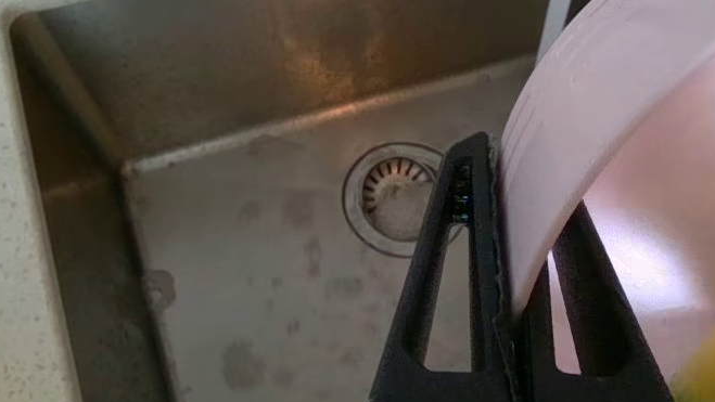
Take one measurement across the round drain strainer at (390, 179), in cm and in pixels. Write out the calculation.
Real size ≈ 9.7 cm
Edge pixels: (371, 246), (401, 143)
Apparent size = √((401 − 371)² + (246 − 143)²) = 107 px
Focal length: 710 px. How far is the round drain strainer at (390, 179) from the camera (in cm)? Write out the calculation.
Distance = focal length × real size ÷ apparent size = 710 × 9.7 ÷ 107 = 64.4 cm
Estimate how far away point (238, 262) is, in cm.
57.1
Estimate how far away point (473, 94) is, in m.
0.666
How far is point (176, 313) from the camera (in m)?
0.544
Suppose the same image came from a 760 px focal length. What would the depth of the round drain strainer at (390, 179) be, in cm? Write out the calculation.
Distance = focal length × real size ÷ apparent size = 760 × 9.7 ÷ 107 = 68.9 cm
